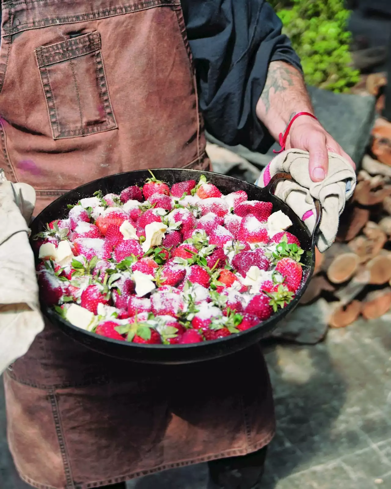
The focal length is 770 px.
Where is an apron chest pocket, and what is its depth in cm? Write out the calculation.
Pixel: (75, 86)
Edges: (67, 39), (84, 135)
Size in the image = √((84 − 67)² + (135 − 39)²) = 97 px
Real size ≈ 14.6 cm
Depth = focal length × real size ÷ size in the image = 770 × 14.6 ÷ 97 = 115.9 cm
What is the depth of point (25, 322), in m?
0.90
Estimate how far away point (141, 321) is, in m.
0.93
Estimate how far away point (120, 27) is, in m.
1.16
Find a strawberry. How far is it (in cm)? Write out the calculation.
Pixel: (254, 209)
Edges: (234, 208), (271, 211)
Size in the image = √((271 − 234)² + (211 − 208)²) = 37 px
Real size ≈ 5.2 cm
Depth = focal length × real size ÷ size in the image = 770 × 5.2 ÷ 37 = 108.2 cm
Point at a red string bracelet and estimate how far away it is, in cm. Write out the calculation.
Pixel: (287, 130)
Edges: (273, 152), (305, 112)
Size in the image = √((305 − 273)² + (152 − 112)²) = 51 px
Real size ≈ 8.0 cm
Depth = focal length × real size ÷ size in the image = 770 × 8.0 ÷ 51 = 120.8 cm
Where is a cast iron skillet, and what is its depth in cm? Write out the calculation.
Pixel: (193, 348)
Edges: (42, 305), (314, 250)
Size in the image = √((314 − 42)² + (305 − 250)²) = 278 px
Real size ≈ 33.6 cm
Depth = focal length × real size ÷ size in the image = 770 × 33.6 ÷ 278 = 93.1 cm
